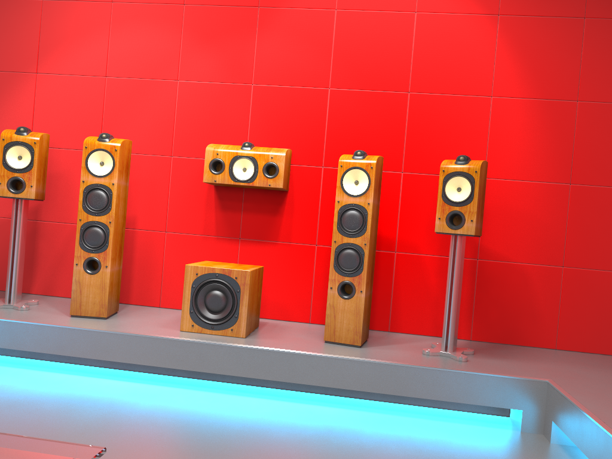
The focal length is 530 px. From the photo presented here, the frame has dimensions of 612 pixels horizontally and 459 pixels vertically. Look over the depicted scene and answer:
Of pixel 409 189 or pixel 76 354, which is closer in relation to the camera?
pixel 76 354

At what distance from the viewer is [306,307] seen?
133 inches

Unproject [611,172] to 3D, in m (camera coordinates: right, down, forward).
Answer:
(1.82, -0.34, 3.16)

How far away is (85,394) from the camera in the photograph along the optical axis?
2.48 metres

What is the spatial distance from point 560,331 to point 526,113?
1.33m

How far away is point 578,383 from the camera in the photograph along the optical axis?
2447mm

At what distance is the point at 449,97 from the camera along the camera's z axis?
3.27 meters

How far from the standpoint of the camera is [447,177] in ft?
9.04

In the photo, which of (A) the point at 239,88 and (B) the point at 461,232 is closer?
(B) the point at 461,232

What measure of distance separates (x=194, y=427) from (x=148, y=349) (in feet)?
2.04

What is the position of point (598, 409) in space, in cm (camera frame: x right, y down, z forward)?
(115, 70, 208)

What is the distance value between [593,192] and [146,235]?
2.81 m

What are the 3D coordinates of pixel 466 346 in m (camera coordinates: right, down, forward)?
(0.93, 0.68, 3.07)

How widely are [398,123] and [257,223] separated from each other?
109cm

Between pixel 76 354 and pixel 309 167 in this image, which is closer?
pixel 76 354

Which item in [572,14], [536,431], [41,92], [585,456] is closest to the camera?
[585,456]

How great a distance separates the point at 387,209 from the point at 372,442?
1526mm

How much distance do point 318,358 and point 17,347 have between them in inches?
62.1

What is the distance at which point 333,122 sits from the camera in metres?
3.36

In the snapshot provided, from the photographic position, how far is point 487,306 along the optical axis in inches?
128

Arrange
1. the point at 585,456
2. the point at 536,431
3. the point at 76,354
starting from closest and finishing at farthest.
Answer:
1. the point at 585,456
2. the point at 536,431
3. the point at 76,354

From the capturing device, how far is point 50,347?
274cm

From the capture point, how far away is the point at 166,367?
2.67 m
